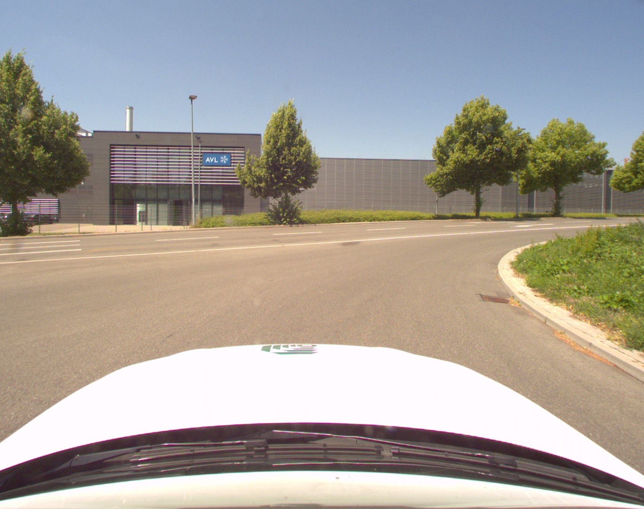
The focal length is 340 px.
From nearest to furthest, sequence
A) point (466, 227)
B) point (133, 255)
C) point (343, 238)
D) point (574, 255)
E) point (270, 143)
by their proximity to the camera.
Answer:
point (574, 255), point (133, 255), point (343, 238), point (270, 143), point (466, 227)

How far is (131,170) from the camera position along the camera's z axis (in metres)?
39.5

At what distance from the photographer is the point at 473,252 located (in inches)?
523

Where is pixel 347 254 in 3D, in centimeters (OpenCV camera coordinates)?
(82, -5, 1208)

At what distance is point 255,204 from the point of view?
4234 centimetres

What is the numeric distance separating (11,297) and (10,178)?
14882 mm

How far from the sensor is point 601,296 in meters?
5.98

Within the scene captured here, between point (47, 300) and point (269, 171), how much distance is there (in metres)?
17.9

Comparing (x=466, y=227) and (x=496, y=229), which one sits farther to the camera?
(x=466, y=227)

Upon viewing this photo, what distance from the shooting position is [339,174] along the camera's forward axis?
146 ft

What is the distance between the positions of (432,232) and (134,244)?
49.6 ft

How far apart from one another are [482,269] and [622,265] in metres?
2.75

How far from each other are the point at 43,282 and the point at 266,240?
9.59 metres

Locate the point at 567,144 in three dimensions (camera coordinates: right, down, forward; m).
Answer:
(22.98, -10.43, 34.21)

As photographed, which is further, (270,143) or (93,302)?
(270,143)

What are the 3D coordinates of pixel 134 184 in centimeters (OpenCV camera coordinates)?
(-2379, -865, 4030)

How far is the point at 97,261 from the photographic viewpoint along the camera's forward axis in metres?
9.74

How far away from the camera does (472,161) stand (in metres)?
29.0

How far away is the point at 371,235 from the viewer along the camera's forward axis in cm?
1827

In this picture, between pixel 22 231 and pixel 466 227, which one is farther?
pixel 466 227

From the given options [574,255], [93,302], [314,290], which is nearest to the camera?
[93,302]

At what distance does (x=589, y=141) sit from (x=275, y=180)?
3155cm

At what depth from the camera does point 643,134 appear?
4118 centimetres
